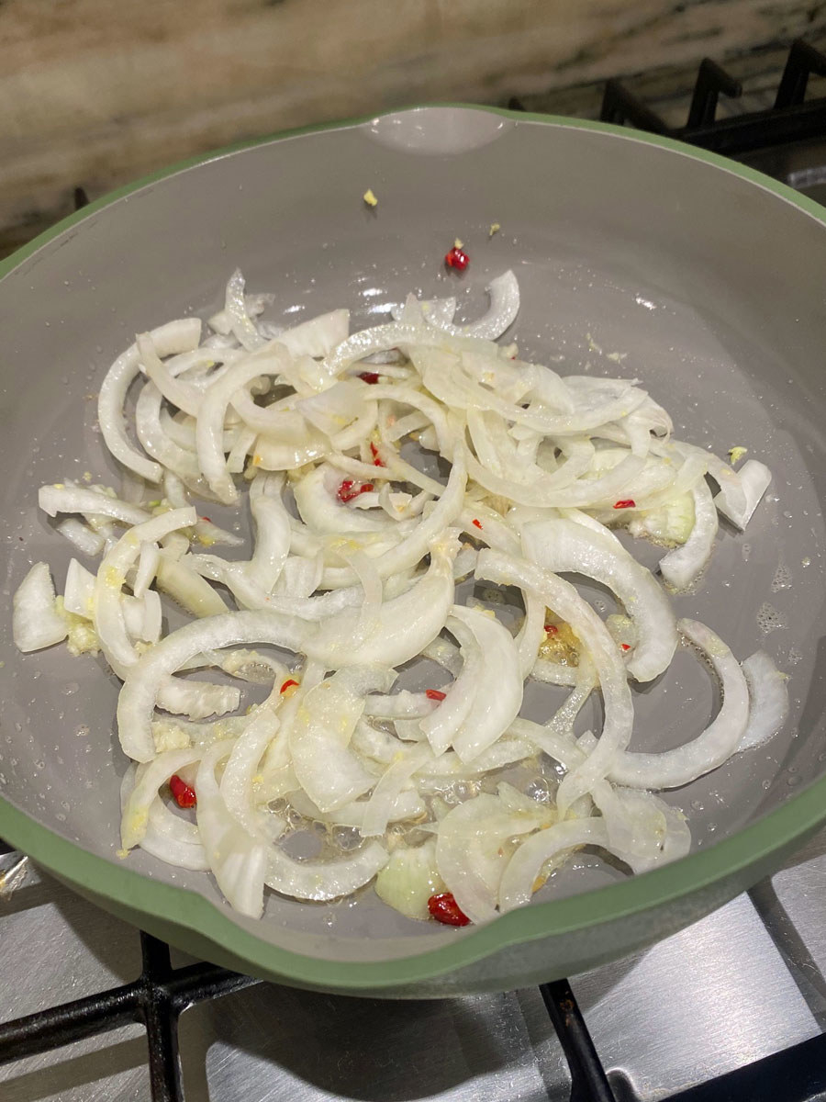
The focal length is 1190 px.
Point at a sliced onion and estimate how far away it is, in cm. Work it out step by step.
Pixel: (709, 738)
Opposite edges: (656, 787), (736, 659)
Span in pixels = √((736 - 656)² + (787 - 659)²) = 151 px
Real span ≈ 4.8 cm
Depth = focal length × real span / span in pixels = 1190 × 4.8 / 151 = 37.8 cm
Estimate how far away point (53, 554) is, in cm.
43.3
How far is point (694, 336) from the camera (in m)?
0.49
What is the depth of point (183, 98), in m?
0.49
